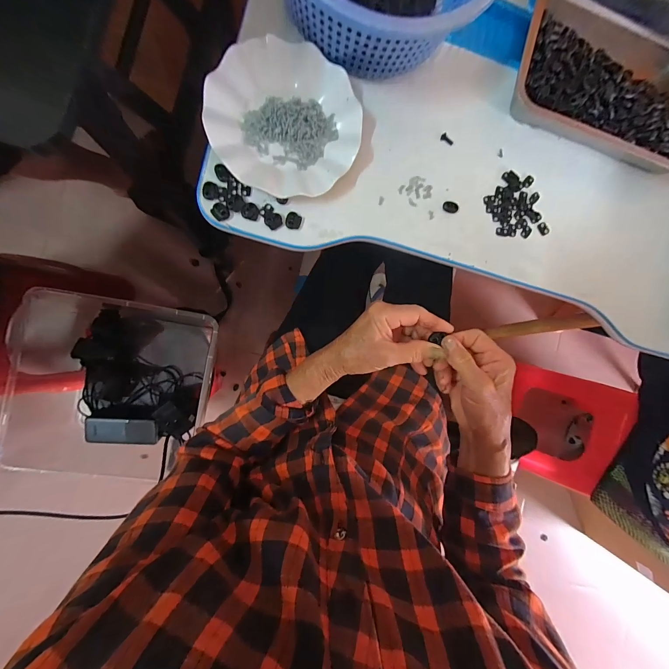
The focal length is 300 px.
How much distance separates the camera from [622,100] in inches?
16.59

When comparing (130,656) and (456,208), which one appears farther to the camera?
(456,208)

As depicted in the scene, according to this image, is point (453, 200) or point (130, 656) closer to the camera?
point (130, 656)

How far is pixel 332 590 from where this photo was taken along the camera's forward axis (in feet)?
0.72

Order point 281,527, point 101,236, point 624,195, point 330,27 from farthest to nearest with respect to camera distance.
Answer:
point 101,236 → point 624,195 → point 330,27 → point 281,527

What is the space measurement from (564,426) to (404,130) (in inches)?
52.04

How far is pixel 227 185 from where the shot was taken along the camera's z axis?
1.207 feet

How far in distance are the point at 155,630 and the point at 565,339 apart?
1.47 meters

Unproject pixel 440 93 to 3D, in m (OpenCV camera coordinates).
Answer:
(0.149, -0.339, 0.420)

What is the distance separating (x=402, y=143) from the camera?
1.322 ft

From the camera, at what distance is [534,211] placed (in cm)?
43.0

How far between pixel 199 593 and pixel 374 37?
20.40 inches

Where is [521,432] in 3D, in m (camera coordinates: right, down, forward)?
(0.528, 0.275, 0.841)

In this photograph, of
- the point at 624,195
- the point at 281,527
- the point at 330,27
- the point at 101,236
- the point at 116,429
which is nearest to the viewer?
the point at 281,527

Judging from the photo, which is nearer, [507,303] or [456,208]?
[456,208]

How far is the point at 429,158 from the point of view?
40.8 centimetres

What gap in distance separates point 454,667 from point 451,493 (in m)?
0.19

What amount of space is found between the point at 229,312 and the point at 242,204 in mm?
702

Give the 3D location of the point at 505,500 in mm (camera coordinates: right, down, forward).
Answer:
(193, 188, 337)

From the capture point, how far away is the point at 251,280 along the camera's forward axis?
3.429 feet

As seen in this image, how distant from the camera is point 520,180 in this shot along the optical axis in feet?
1.40

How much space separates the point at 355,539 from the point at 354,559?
25 mm

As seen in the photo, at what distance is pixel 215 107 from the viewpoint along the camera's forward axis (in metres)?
0.35
